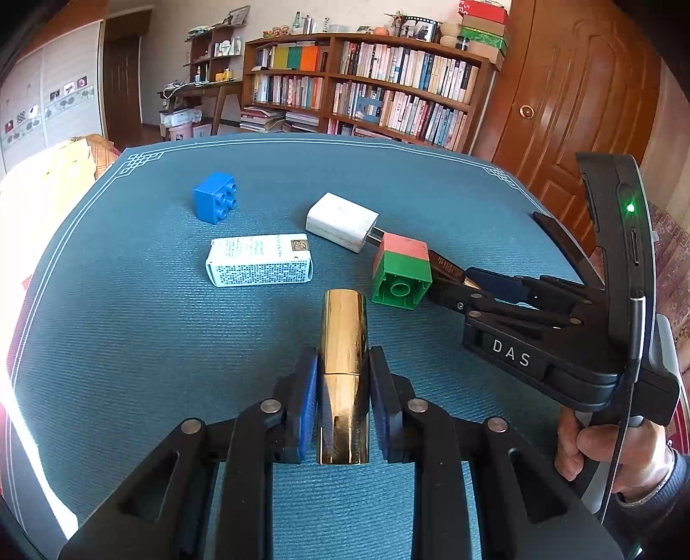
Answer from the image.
Q1. If the photo were rotated a quarter turn counterclockwise, would the blue toy block @ (214, 203) end up nearer the top or bottom?
A1. bottom

Q2. Suppose the frame gets spun around a half turn. Would the gold tube @ (344, 371) then be to the left or right of the blue toy block @ (214, 203)?
A2. left

